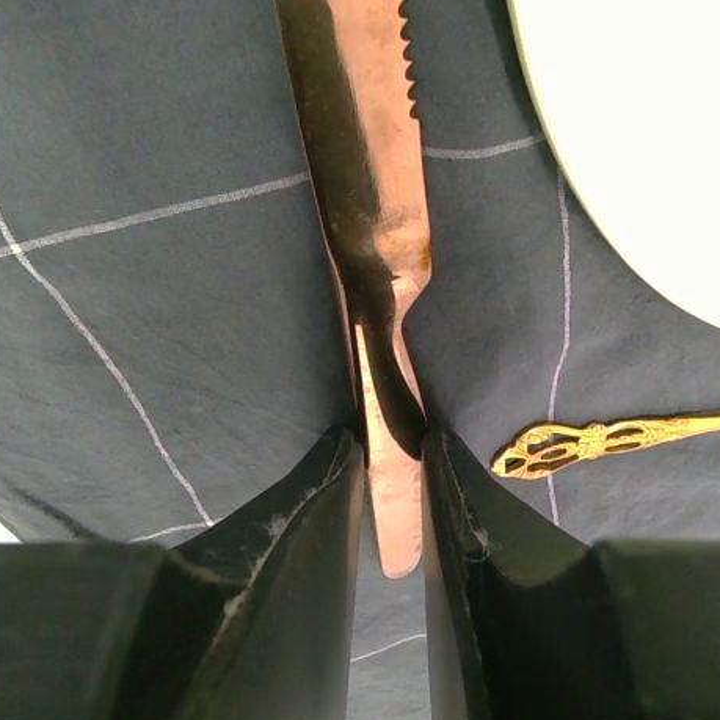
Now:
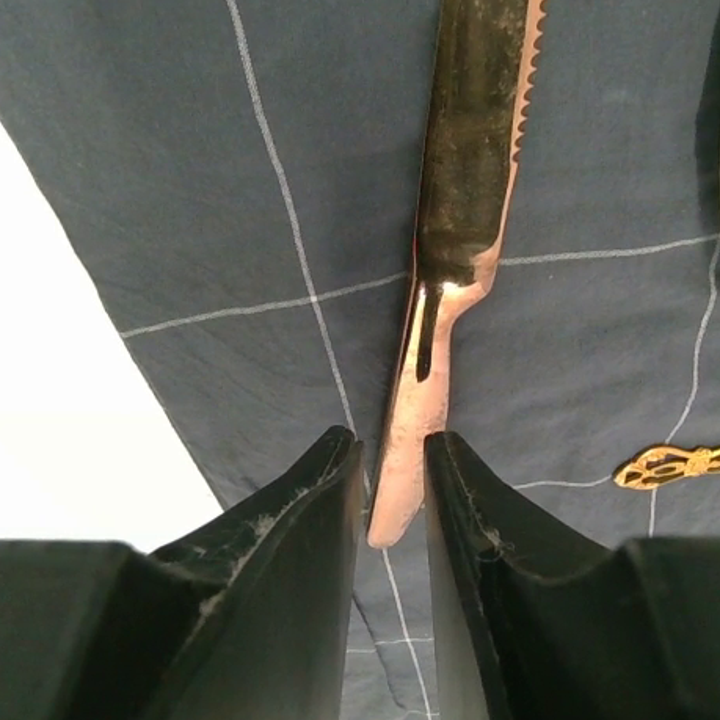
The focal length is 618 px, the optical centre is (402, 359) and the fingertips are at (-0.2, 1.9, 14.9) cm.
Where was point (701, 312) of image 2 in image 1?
[559, 249]
